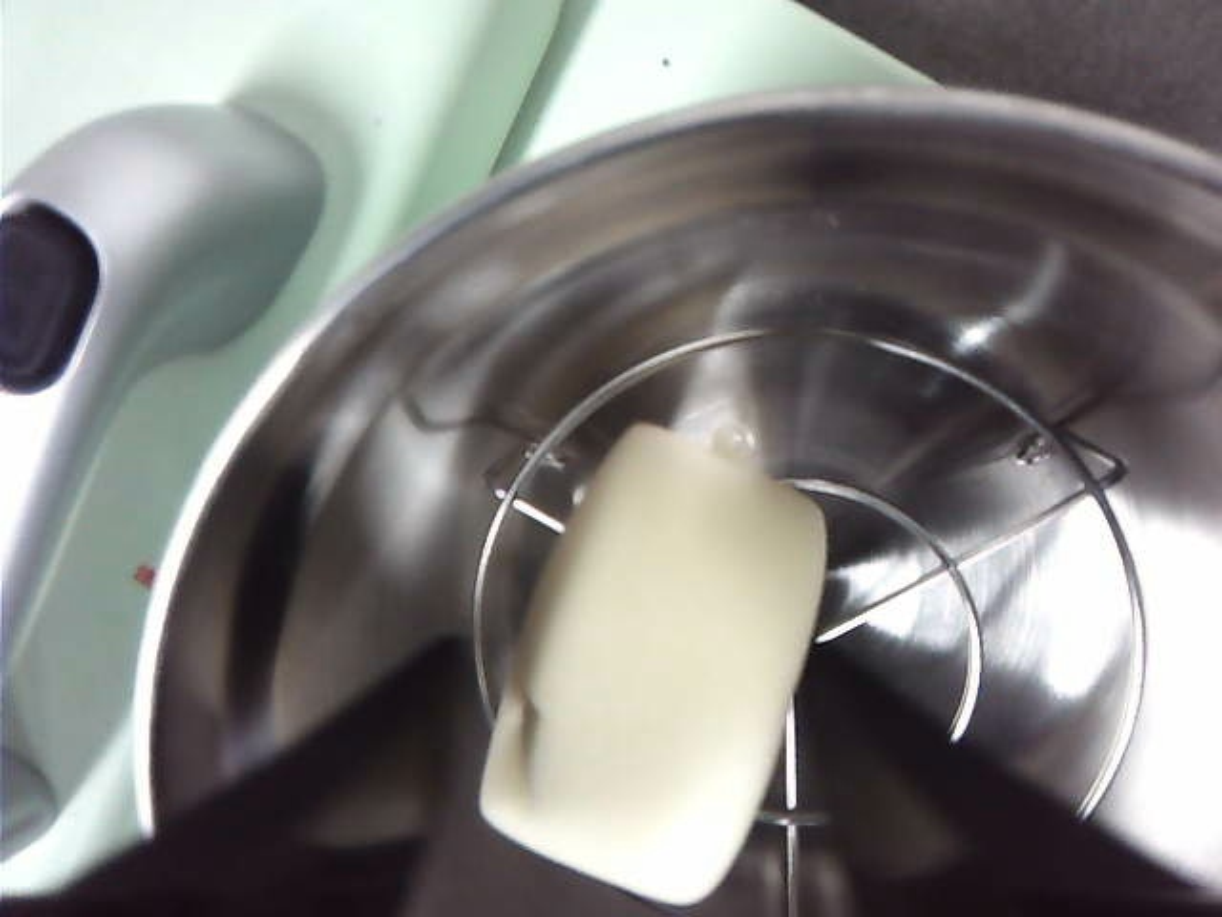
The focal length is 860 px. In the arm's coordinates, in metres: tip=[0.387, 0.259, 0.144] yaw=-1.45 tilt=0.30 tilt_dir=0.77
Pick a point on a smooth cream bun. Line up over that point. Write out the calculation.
Smooth cream bun: pixel (659, 652)
Going straight down, the gripper lands at: (633, 662)
Offset right in the image ≈ 0.006 m
Offset up in the image ≈ 0.008 m
Image right, in the arm's axes = (cos(yaw), sin(yaw)) = (cos(-1.45), sin(-1.45)) = (0.121, -0.993)
Image up, in the arm's axes = (-sin(yaw), cos(yaw)) = (0.993, 0.121)
Move = offset right · image right + offset up · image up = 0.006 · (0.121, -0.993) + 0.008 · (0.993, 0.121) = (0.009, -0.005) m
New position = tip + move = (0.387, 0.259) + (0.009, -0.005) = (0.396, 0.254) m
Distance to move = √(0.009² + (-0.005)²) = 0.010 m
Lined up to begin with (within 0.02 m)? 0.010 < 0.02, so yes
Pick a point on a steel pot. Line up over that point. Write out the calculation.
Steel pot: pixel (346, 440)
Going straight down, the gripper lands at: (633, 662)
Offset right in the image ≈ -0.031 m
Offset up in the image ≈ 0.034 m
Image right, in the arm's axes = (cos(yaw), sin(yaw)) = (cos(-1.45), sin(-1.45)) = (0.121, -0.993)
Image up, in the arm's axes = (-sin(yaw), cos(yaw)) = (0.993, 0.121)
Move = offset right · image right + offset up · image up = -0.031 · (0.121, -0.993) + 0.034 · (0.993, 0.121) = (0.030, 0.035) m
New position = tip + move = (0.387, 0.259) + (0.030, 0.035) = (0.417, 0.294) m
Distance to move = √(0.030² + 0.035²) = 0.046 m
Lined up to begin with (within 0.02 m)? 0.046 ≥ 0.02, so no
